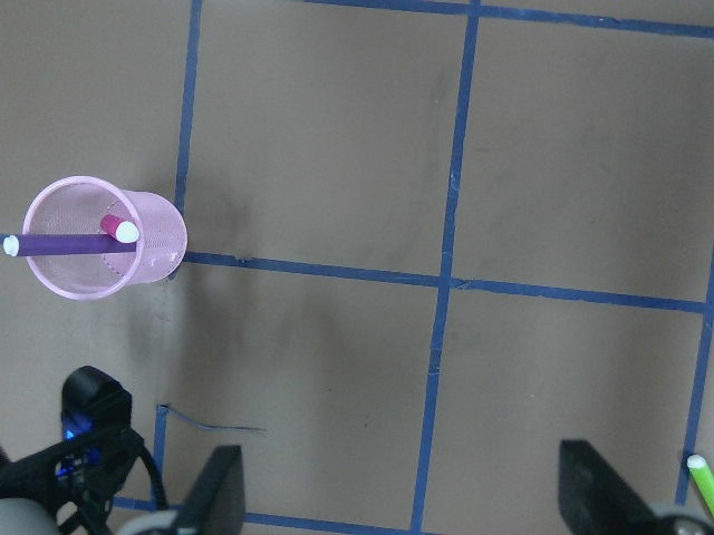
Question: In the approach direction, what's the distance between the fingertips and the pink pen located at (125, 233) in inches? A rough figure will do.
Answer: 8 inches

Question: Tell me the sideways distance I'd have to cover to line up with the pink pen located at (125, 233). [inches] A rough figure will do.
Answer: left 7 inches

